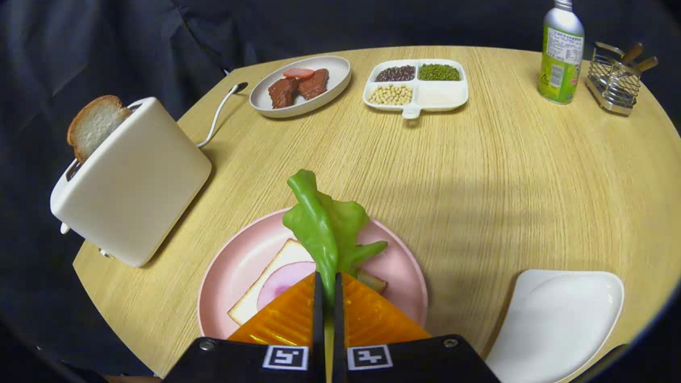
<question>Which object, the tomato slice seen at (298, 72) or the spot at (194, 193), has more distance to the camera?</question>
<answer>The tomato slice seen at (298, 72).</answer>
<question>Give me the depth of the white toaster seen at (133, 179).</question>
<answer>25.1 cm.</answer>
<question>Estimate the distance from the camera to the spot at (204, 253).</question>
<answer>28.9 cm.</answer>
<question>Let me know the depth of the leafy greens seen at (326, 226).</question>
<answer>15.9 cm.</answer>
